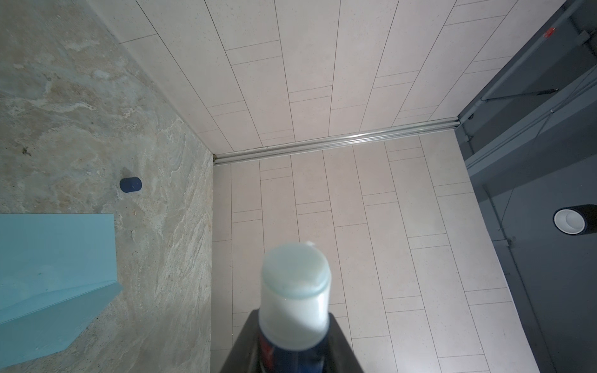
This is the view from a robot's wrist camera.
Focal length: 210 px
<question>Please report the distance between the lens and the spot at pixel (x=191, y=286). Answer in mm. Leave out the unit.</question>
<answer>558</answer>
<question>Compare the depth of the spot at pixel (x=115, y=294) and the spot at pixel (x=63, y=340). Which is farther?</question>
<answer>spot at pixel (x=115, y=294)</answer>
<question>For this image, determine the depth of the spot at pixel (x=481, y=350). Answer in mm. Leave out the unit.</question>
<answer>647</answer>
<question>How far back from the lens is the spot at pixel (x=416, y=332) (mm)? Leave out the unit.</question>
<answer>665</answer>
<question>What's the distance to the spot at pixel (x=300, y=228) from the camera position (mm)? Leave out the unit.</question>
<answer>781</answer>
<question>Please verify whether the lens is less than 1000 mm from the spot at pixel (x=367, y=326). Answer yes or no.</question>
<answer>yes</answer>
